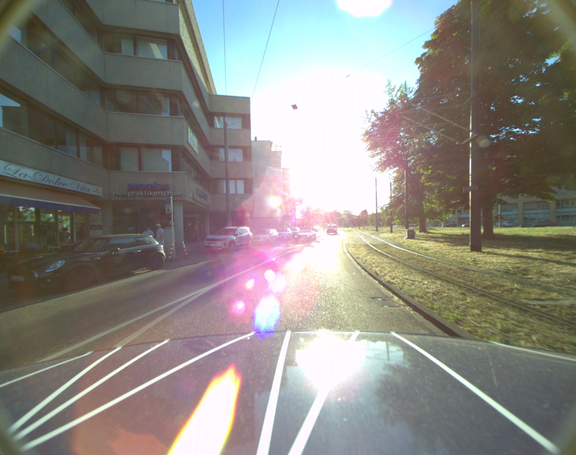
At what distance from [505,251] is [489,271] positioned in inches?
161

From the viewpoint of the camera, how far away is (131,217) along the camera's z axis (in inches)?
716

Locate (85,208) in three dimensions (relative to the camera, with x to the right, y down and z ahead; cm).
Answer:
(-1055, -110, 1048)

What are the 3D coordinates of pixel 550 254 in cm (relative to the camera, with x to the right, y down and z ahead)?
(995, 96, 770)

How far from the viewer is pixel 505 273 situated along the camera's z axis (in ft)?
21.1

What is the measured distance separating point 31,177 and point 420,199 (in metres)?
26.5

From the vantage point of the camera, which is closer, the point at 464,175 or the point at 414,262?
the point at 414,262

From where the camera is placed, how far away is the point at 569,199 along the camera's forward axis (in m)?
51.8

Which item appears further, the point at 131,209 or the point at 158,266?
the point at 131,209

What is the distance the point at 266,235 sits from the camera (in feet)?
60.7

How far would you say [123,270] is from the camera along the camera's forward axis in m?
6.72

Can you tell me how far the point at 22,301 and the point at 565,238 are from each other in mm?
23301

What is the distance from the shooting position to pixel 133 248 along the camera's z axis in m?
7.22

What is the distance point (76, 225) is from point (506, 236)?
2978 centimetres

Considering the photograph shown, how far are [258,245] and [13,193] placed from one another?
46.1ft

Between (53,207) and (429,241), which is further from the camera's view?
(429,241)

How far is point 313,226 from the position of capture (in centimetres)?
6230

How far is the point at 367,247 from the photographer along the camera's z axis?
14579 mm

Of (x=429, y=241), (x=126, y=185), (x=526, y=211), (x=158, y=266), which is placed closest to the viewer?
(x=158, y=266)

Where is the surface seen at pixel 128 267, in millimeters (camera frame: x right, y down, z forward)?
(-5414, 1252, 6798)

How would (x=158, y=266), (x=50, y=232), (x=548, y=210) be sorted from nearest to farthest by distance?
1. (x=158, y=266)
2. (x=50, y=232)
3. (x=548, y=210)

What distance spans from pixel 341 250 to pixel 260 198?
2797 centimetres

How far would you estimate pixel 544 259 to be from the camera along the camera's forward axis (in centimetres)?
705
